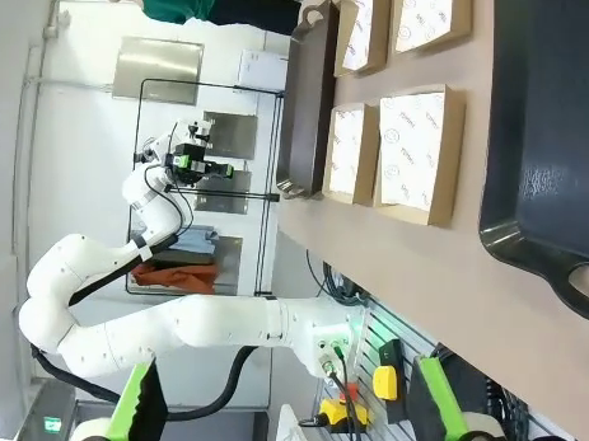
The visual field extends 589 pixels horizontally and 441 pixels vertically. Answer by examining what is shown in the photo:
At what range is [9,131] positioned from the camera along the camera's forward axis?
3.319 meters

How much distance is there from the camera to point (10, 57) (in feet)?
10.148

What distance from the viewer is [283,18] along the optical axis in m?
2.683

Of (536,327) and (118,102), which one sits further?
(118,102)

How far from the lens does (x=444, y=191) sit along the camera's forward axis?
44.8 centimetres

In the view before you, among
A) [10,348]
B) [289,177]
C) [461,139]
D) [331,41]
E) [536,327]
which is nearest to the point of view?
[536,327]

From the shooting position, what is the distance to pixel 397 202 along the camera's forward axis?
0.548 meters

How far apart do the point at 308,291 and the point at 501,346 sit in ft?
10.340

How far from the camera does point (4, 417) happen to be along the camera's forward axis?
3273 mm

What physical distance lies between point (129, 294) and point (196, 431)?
1.500 m

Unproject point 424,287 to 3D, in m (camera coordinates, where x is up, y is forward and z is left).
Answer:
(-0.073, 0.487, -0.142)

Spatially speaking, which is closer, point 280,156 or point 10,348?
point 280,156

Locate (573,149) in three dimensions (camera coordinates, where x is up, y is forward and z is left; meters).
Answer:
(0.054, 0.295, -0.205)

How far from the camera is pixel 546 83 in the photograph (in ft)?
1.052

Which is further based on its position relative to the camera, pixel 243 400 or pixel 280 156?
pixel 243 400

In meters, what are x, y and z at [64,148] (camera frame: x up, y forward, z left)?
(0.693, 3.896, 2.130)

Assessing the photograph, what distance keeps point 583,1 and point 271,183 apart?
4.117 metres

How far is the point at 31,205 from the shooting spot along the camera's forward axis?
386.8 cm

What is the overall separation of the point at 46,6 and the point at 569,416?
4.755 meters

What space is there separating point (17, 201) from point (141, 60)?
5.688 ft

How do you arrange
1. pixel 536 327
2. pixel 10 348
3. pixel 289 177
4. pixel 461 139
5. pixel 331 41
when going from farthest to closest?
1. pixel 10 348
2. pixel 289 177
3. pixel 331 41
4. pixel 461 139
5. pixel 536 327

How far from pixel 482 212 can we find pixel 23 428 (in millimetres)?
4676

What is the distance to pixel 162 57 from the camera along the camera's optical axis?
401.9 cm
